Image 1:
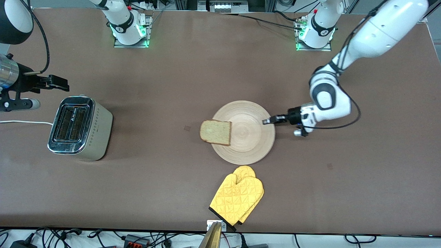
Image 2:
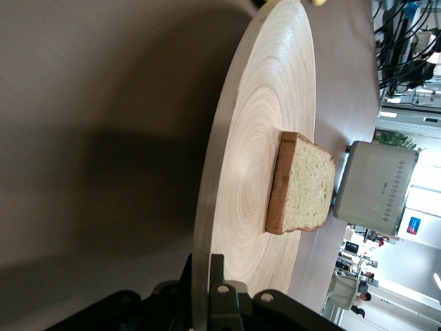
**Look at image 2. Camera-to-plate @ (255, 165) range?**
It's roughly 23.2 centimeters from the lens.

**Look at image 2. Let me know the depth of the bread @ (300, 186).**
29.5 centimeters from the camera.

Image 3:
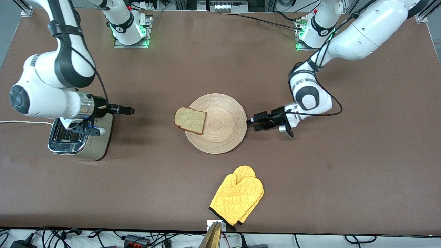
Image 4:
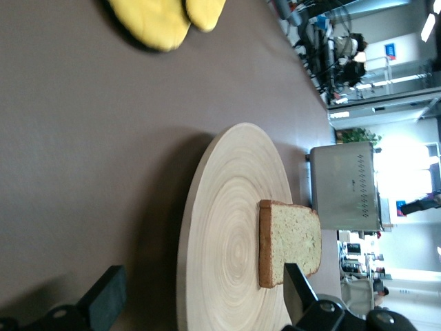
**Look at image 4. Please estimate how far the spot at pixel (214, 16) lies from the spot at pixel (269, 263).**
My estimate is 29.5 centimeters.

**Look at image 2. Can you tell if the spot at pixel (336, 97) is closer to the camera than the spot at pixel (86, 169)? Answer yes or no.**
no

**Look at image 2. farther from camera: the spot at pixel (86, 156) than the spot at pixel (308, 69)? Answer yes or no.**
no

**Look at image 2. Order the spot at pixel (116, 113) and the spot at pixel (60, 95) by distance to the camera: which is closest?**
The spot at pixel (60, 95) is closer to the camera.

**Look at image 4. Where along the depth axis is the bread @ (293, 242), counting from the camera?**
I'd say 39.7 centimeters.

